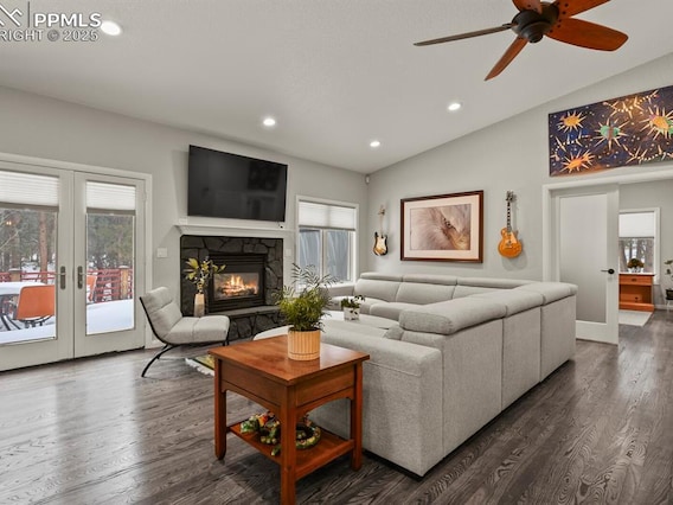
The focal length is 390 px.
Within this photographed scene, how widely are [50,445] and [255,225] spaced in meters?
3.69

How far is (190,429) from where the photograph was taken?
2.58m

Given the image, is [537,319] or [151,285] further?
[151,285]

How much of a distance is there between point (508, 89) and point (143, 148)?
4.51m

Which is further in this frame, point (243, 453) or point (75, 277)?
point (75, 277)

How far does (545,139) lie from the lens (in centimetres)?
543

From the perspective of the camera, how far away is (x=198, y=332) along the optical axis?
386 cm

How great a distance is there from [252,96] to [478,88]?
267 centimetres

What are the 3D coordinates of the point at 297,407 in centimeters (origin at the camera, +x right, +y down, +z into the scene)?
(-18, 70, 176)

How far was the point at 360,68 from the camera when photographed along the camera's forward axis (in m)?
3.96

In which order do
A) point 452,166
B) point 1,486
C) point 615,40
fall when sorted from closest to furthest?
point 1,486 < point 615,40 < point 452,166

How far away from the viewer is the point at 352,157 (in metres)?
6.57

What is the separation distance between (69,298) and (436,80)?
4630 millimetres

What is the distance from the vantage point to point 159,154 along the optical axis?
473 cm

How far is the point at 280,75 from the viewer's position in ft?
12.7

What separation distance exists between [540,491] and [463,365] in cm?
68

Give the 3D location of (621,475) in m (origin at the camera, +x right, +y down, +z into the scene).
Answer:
(1.52, 1.19, 2.09)

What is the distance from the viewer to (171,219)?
4.82 m

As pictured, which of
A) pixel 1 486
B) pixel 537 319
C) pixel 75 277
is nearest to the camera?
pixel 1 486

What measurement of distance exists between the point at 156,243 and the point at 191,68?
6.97ft

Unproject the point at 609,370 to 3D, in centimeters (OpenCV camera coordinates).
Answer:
(272, 117, 390)

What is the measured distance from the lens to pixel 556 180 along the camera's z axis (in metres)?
5.35
